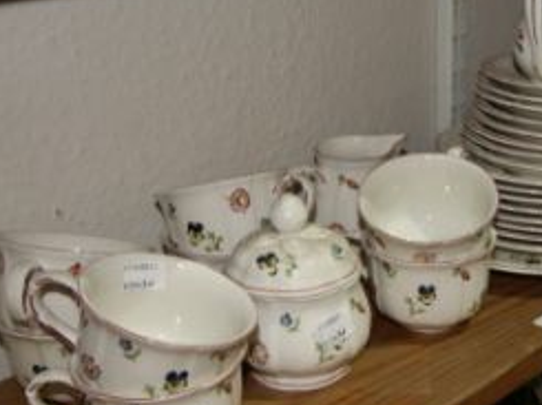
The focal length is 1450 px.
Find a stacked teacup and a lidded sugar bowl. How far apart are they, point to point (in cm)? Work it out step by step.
Stacked teacup: pixel (147, 357), depth ≈ 90.5 cm
Lidded sugar bowl: pixel (301, 299), depth ≈ 98.1 cm
Offset in the image plane ≈ 9.6 cm
Depth offset = 98.1 - 90.5 = 7.6 cm
Straight-line distance = √(offset in the image plane² + depth offset²) = √(9.6² + 7.6²) = 12.2 cm
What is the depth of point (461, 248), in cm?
103.9
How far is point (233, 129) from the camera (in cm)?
116.2
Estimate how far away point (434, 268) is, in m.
1.04
